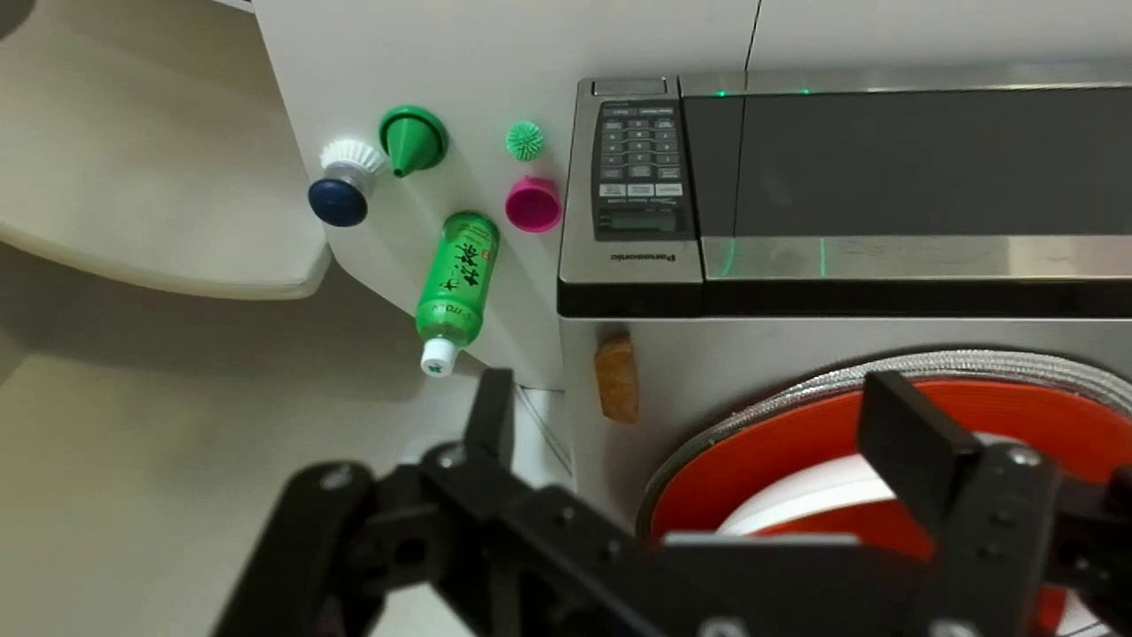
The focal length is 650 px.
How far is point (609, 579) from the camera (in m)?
0.080
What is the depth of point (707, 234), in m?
0.415
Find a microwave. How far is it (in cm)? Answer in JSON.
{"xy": [929, 163], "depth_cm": 45.5}
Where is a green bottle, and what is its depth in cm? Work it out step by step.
Pixel: (457, 278)
Endpoints: (427, 277), (486, 297)
Apparent size = sqrt((486 - 427)^2 + (297 - 277)^2) = 62 px
True size ≈ 6.2 cm
Depth = focal length * true size / apparent size = 650 * 6.2 / 62 = 65.0 cm
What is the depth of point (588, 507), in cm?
9.3
